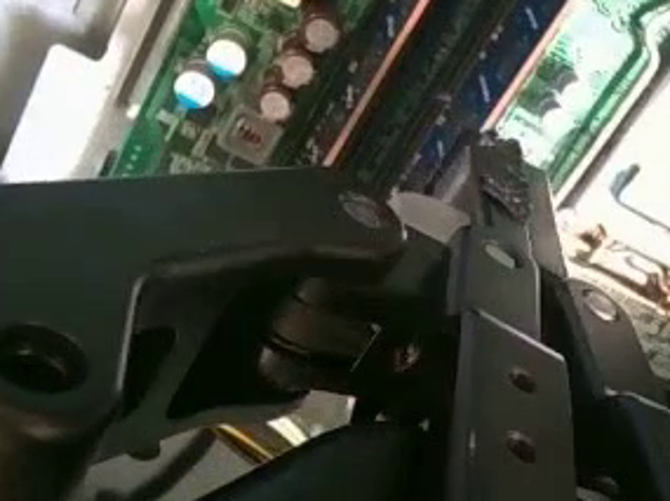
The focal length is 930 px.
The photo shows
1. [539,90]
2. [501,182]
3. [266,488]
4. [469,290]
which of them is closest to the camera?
[266,488]

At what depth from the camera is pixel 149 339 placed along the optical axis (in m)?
0.10

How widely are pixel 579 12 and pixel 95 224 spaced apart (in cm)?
13.6

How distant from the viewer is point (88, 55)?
0.710 ft

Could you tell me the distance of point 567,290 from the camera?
0.13 meters

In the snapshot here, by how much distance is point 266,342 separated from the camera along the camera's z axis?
10.9 cm

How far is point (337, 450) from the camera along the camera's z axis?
8.4 cm

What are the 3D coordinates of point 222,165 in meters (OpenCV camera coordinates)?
(-0.025, -0.019, 0.212)

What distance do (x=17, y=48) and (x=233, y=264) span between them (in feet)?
0.47

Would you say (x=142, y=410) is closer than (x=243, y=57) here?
Yes

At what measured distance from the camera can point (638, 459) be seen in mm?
89

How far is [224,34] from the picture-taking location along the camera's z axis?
0.19 m

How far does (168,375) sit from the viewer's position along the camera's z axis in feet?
0.32

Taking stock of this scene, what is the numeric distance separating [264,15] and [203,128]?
30mm

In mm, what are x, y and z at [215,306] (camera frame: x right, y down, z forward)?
(-12, 6, 98)

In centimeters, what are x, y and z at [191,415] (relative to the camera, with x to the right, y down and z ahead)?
(-1.5, 1.8, 10.2)

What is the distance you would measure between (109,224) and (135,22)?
5.07 inches

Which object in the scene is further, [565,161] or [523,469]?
[565,161]

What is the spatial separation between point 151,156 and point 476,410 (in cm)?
14.4

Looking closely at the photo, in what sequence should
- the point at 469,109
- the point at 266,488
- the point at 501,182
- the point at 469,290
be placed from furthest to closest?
the point at 469,109
the point at 501,182
the point at 469,290
the point at 266,488

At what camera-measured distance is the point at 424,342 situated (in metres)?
0.10

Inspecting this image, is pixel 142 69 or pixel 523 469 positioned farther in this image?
pixel 142 69
